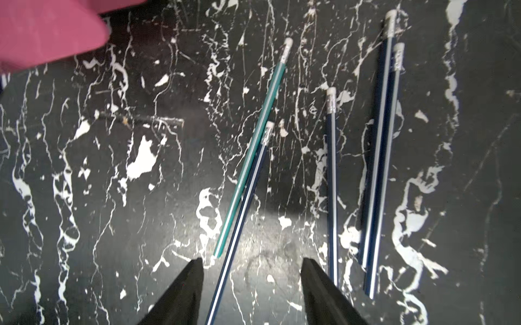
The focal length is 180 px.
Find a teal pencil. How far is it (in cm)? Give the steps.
Pixel: (279, 69)
Opposite edges: (216, 256), (290, 38)
Apparent size = √((290 - 216)² + (256 - 38)²) = 230 px
Physical size ≈ 18.9 cm
Depth = focal length · physical size / apparent size = 180 · 18.9 / 230 = 14.8 cm
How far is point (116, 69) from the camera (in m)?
0.180
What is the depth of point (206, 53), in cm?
16.6
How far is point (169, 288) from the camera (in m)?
0.070
